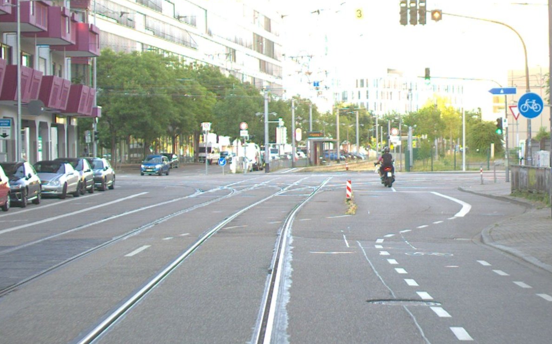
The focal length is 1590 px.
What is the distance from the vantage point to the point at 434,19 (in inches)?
2043

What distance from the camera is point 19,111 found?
61127 millimetres

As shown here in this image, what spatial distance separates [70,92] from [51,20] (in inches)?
280

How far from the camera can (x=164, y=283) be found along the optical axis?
18957mm

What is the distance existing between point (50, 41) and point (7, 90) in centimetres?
1592

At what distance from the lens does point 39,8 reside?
56.8 meters

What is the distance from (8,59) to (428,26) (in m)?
13.7

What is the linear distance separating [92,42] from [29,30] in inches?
434

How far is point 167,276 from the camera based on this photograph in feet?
65.2

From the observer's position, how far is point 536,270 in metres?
22.1

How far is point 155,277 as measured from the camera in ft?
65.0

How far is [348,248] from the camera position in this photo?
26173 mm

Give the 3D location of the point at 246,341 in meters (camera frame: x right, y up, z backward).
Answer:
(-0.23, -1.35, -12.69)

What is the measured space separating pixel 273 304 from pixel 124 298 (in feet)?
5.90

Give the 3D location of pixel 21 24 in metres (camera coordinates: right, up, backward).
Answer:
(-9.35, 5.39, -58.90)

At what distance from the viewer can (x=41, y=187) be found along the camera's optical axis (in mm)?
51696

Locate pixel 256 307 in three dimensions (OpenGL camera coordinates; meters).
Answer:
(-0.19, -1.33, -15.64)

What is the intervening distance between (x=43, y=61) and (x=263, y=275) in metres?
49.5
